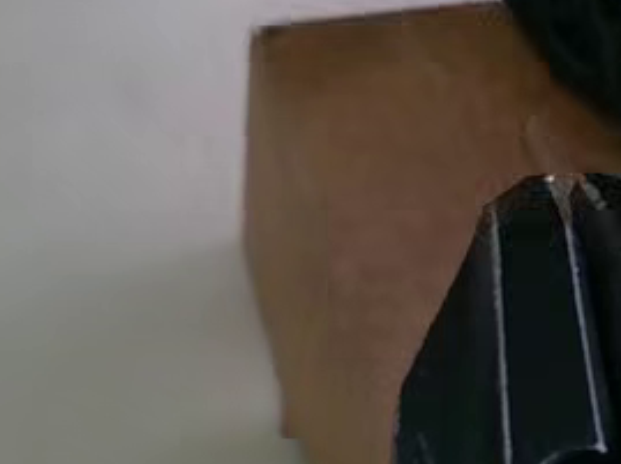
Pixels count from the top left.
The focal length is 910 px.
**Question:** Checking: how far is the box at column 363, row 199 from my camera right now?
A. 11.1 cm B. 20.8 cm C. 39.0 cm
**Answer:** A

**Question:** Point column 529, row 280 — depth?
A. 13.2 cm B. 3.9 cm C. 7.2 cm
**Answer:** C

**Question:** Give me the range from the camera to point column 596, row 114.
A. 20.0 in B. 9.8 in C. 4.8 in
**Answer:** C

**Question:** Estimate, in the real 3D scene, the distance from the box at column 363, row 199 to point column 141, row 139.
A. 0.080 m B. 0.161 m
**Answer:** A

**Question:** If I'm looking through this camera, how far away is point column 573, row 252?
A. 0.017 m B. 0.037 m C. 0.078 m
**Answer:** C

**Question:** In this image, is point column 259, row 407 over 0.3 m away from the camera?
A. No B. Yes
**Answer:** A

